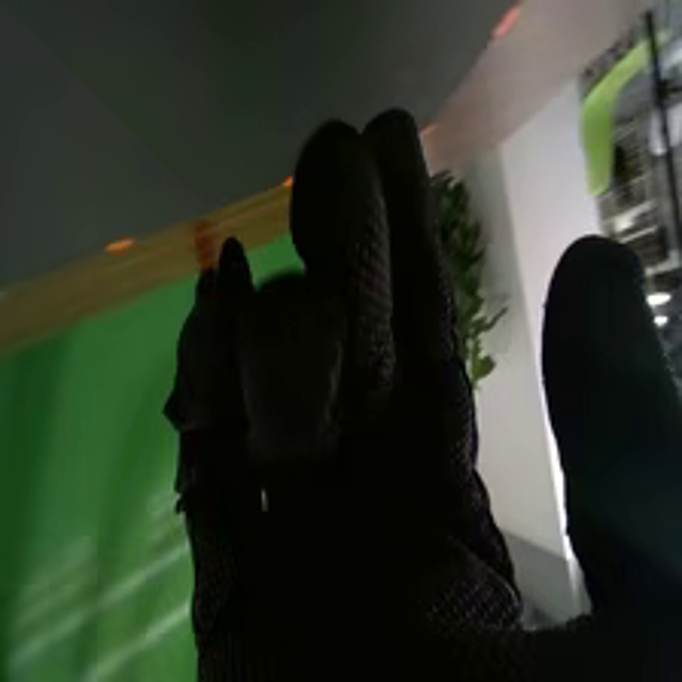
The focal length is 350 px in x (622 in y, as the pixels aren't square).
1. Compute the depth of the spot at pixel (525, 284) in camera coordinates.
about 243.1 cm
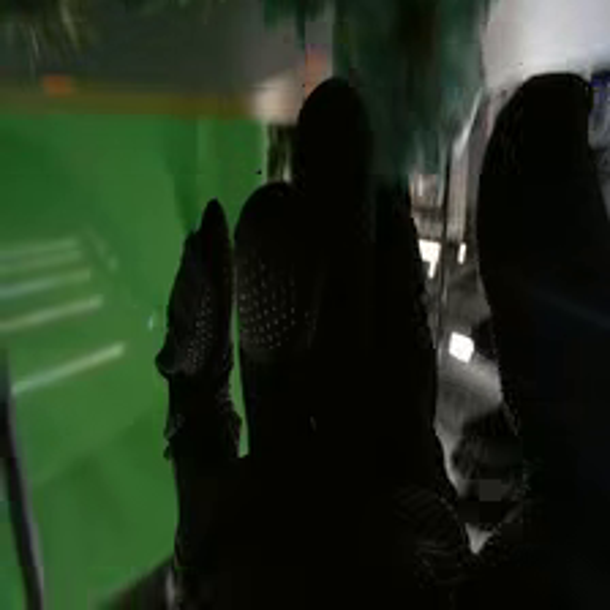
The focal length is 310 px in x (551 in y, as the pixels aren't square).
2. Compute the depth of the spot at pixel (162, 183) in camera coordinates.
about 118.0 cm
